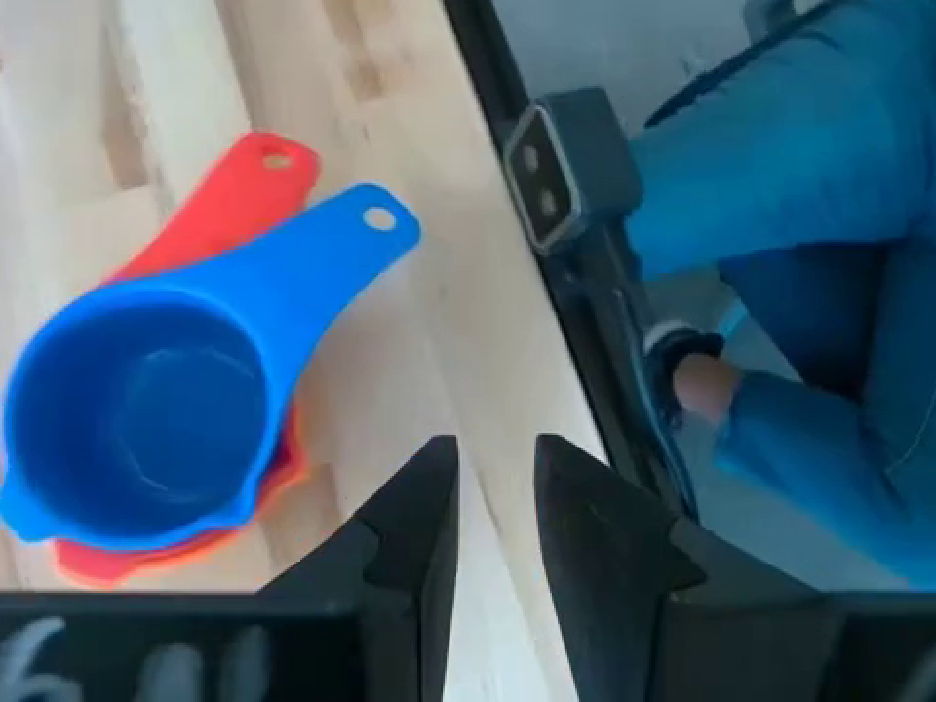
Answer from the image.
Work out how much the end effector should move sideways and vertically to point at the red cup located at 217,195. Answer in centimeters. Leave out the unit. Use signs: + is left and up. -> [8.2, 3.5]
How far does the hand need to go straight ahead to be even with the blue cup located at 139,418, in centimeters? Leave out the unit. -> 9.0
Sideways move to line up with the blue cup located at 139,418, please. Answer in centimeters. Leave out the unit. Positive means left. -> 11.1
How far must you still advance to be level with the red cup located at 217,195, in centimeters? Leave out the unit. -> 10.5
